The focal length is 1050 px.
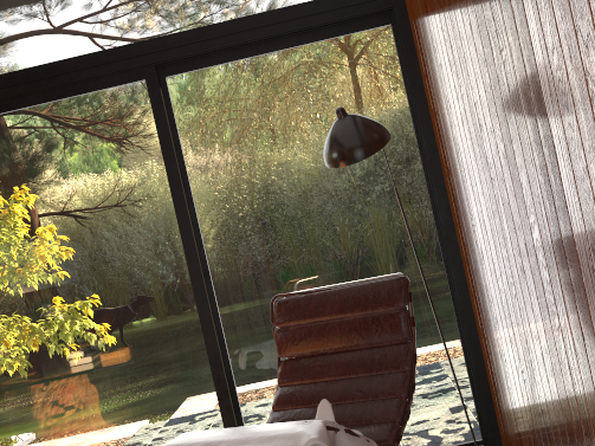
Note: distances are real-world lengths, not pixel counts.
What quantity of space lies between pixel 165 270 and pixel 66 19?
114 centimetres

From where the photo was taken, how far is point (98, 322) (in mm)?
4462

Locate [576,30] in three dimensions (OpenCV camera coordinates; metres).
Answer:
(0.45, -0.31, 1.73)

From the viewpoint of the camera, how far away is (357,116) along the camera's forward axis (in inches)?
149

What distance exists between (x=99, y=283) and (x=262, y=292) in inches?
27.3

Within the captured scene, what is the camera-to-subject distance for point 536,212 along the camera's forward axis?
2438 millimetres

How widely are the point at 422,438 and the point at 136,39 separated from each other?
2.08 metres

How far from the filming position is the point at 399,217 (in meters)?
4.44

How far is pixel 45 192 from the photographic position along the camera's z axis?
14.7 feet

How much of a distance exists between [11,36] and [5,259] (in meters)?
0.95

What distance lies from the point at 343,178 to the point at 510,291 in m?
1.43

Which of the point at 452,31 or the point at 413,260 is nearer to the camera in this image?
the point at 452,31

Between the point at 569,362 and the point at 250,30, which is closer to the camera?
the point at 569,362

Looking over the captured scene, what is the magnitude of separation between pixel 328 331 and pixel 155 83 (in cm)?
135

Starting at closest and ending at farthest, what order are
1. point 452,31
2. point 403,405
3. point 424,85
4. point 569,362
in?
point 569,362, point 452,31, point 403,405, point 424,85

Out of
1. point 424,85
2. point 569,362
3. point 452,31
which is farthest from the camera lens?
point 424,85

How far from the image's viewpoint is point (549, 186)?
7.29 feet

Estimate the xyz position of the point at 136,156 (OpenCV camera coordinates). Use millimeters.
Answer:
(-682, -280, 4447)

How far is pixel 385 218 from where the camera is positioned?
445cm

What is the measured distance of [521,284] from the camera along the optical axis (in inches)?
115

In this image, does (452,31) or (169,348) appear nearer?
(452,31)

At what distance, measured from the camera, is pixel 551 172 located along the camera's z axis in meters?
2.17

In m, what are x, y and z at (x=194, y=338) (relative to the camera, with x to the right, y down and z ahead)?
(-0.44, 0.49, 4.44)
